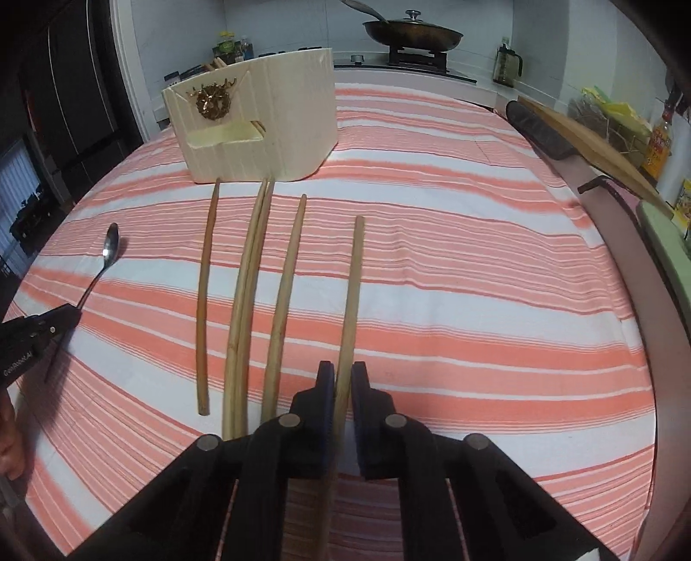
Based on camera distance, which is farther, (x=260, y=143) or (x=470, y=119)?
(x=470, y=119)

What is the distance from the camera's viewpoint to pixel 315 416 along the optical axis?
0.271ft

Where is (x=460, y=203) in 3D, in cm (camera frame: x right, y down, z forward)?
(10.2, -8.0, 19.9)

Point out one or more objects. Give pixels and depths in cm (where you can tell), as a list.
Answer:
- wooden board [595, 146]
- holder [258, 129]: 18.6 cm
- lidded pan [412, 34]
- spoon [110, 246]

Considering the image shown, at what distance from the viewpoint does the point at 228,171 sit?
9.05 inches

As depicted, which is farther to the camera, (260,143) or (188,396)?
(260,143)

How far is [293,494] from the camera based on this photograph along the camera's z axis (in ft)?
0.30

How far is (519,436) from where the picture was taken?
0.10m

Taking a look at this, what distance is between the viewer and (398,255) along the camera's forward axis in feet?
0.55

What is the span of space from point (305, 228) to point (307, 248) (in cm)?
2.2

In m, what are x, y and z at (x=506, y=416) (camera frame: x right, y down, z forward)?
(0.084, 0.060, 0.105)

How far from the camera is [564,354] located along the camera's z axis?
0.387 feet

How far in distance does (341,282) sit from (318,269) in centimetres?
1.9

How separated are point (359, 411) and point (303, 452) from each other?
0.083ft

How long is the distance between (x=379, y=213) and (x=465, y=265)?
2.99 inches

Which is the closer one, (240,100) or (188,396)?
(188,396)

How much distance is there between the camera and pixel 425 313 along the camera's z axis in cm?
14.3

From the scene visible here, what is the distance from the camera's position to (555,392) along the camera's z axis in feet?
0.35
